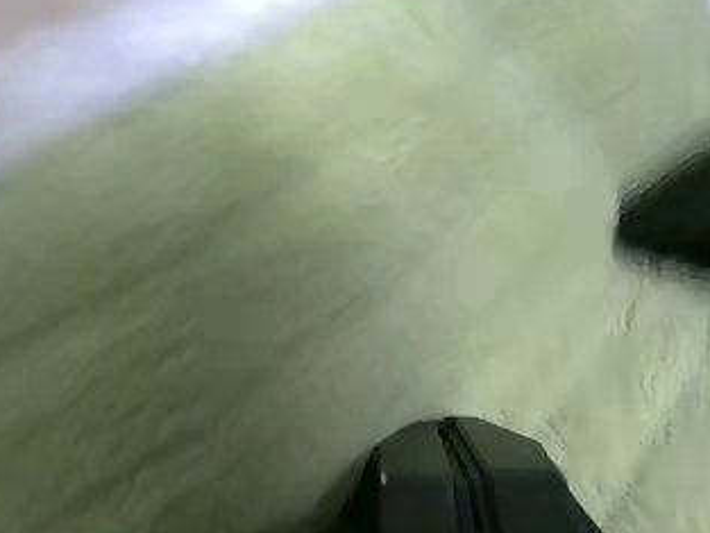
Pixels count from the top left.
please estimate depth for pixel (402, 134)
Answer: Close to 10.3 centimetres.
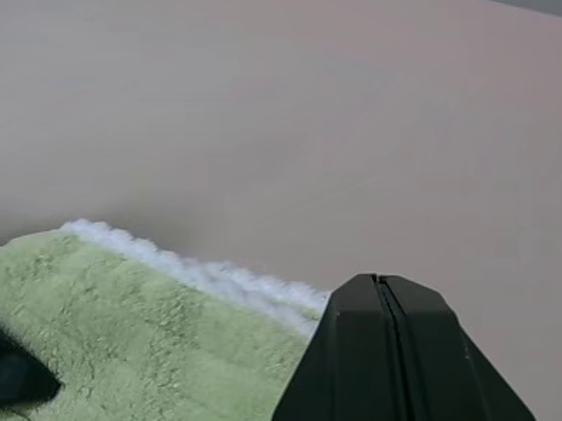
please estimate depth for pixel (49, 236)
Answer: Close to 19.0 centimetres.
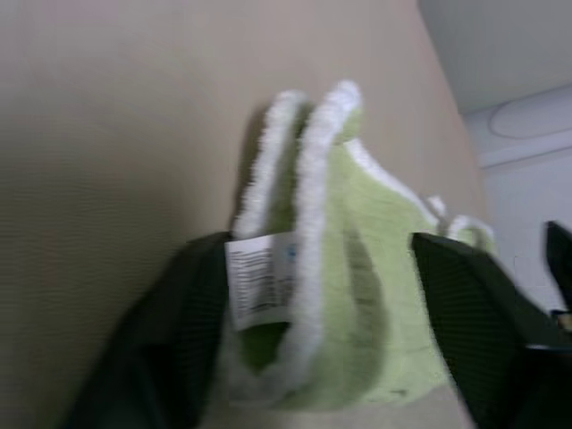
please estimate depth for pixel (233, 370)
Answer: Close to 8.4 centimetres.
